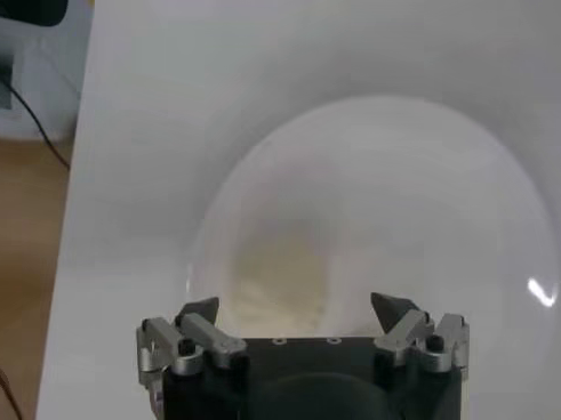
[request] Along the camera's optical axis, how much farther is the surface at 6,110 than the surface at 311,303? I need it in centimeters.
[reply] 41.4
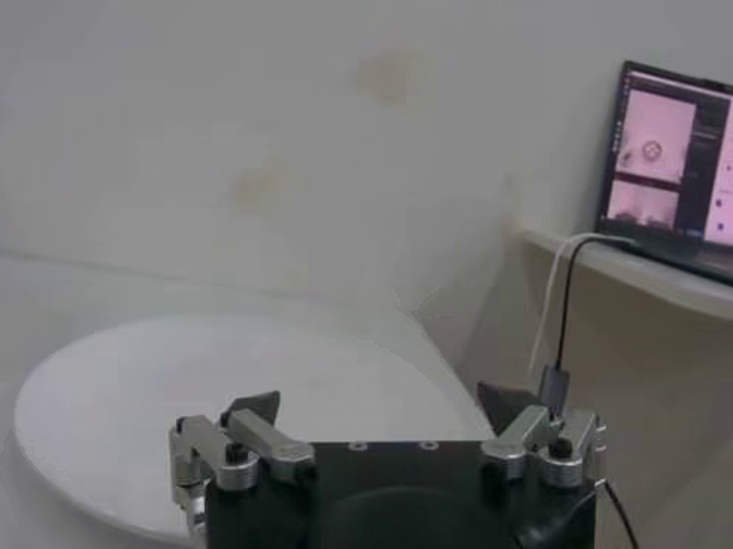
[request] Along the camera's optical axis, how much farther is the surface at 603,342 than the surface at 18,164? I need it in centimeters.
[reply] 15.8
